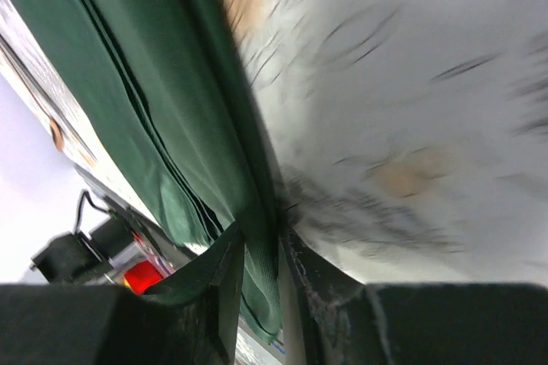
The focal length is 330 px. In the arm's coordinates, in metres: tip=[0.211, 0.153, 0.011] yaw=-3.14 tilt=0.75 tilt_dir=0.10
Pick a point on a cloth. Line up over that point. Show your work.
Cloth: at (122, 66)
Going straight down, the gripper lands at: (260, 226)
Offset right in the picture ≈ -0.097 m
Offset up in the picture ≈ 0.036 m
Picture right, in the arm's axes = (cos(yaw), sin(yaw)) = (cos(-3.14), sin(-3.14)) = (-1.000, -0.002)
Picture up, in the arm's axes = (-sin(yaw), cos(yaw)) = (0.002, -1.000)
Move = offset right × picture right + offset up × picture up = -0.097 × (-1.000, -0.002) + 0.036 × (0.002, -1.000) = (0.097, -0.036) m
Target = tip + move = (0.211, 0.153) + (0.097, -0.036) = (0.308, 0.117) m
Length of the move = √(0.097² + (-0.036)²) = 0.103 m
Lined up already (within 0.02 m)? 0.103 ≥ 0.02, so no
